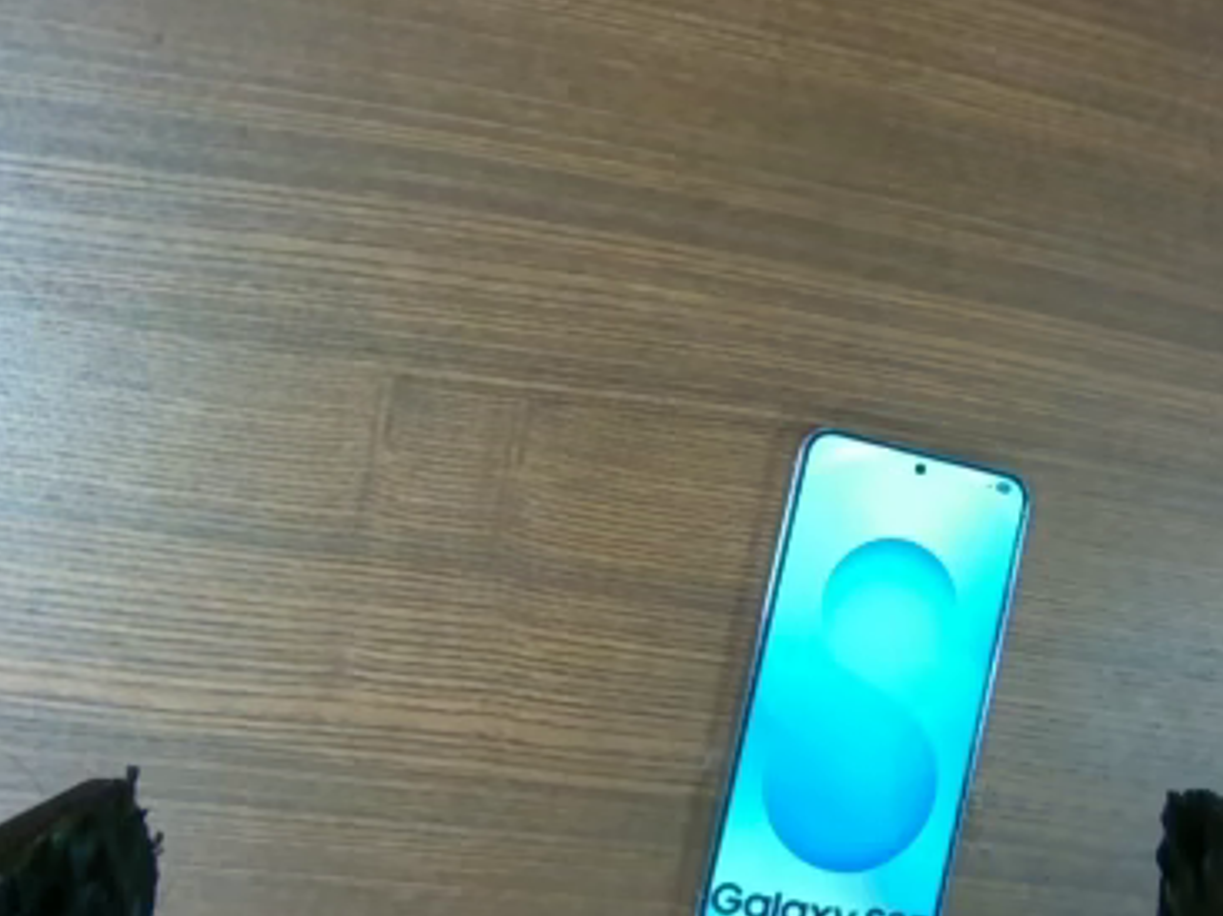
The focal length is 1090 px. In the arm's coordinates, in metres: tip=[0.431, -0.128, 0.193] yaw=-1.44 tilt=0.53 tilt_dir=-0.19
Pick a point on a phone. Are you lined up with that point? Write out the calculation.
Phone: pixel (910, 523)
Going straight down, the gripper lands at: (535, 618)
Offset right in the image ~ 0.105 m
Offset up in the image ~ 0.027 m
Image right, in the arm's axes = (cos(yaw), sin(yaw)) = (cos(-1.44), sin(-1.44)) = (0.130, -0.991)
Image up, in the arm's axes = (-sin(yaw), cos(yaw)) = (0.991, 0.130)
Move = offset right * image right + offset up * image up = 0.105 * (0.130, -0.991) + 0.027 * (0.991, 0.130) = (0.040, -0.101) m
Goal = tip + move = (0.431, -0.128) + (0.040, -0.101) = (0.471, -0.229) m
Length of the move = sqrt(0.040**2 + (-0.101)**2) = 0.109 m
Lined up (within 0.02 m)? 0.109 >= 0.02, so no
